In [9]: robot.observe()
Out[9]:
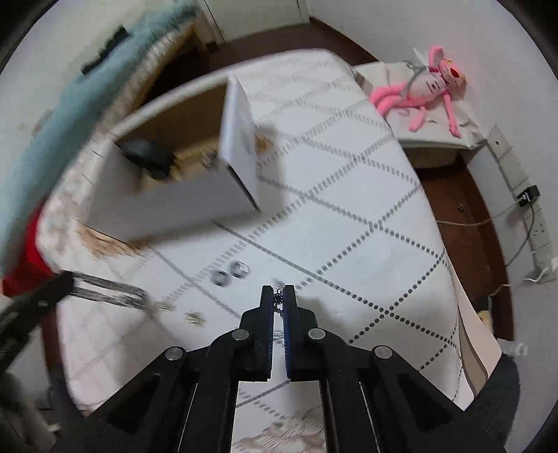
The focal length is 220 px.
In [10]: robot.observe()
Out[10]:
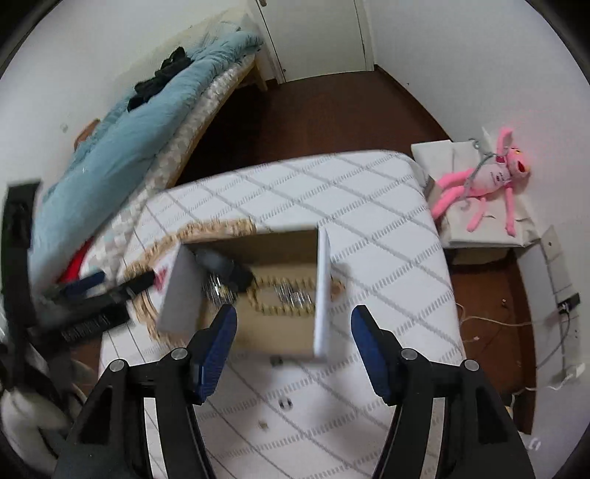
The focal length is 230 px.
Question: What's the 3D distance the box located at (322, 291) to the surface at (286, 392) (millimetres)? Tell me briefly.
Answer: They're about 123mm apart.

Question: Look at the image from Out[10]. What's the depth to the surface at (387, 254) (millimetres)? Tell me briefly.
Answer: Looks like 255mm.

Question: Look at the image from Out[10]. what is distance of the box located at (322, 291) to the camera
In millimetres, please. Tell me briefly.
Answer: That's 183mm.

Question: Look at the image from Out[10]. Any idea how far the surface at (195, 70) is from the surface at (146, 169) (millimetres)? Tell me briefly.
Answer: About 678mm apart.

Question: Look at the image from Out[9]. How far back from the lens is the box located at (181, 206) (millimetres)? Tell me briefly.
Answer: Depth: 158mm.

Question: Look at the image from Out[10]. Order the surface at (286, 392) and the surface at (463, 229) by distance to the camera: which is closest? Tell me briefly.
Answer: The surface at (286, 392) sits closer.

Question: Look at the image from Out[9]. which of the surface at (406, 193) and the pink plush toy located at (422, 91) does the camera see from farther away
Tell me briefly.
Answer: That's the pink plush toy located at (422, 91).

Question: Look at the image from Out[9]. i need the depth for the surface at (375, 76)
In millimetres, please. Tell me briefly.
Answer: It's roughly 530mm from the lens.

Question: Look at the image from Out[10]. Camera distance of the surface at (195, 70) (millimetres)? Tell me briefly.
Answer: It's roughly 754mm from the lens.

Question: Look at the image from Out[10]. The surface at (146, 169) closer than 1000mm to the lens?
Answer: yes

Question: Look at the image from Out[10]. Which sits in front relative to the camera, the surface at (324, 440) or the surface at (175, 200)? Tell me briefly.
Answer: The surface at (324, 440) is closer to the camera.

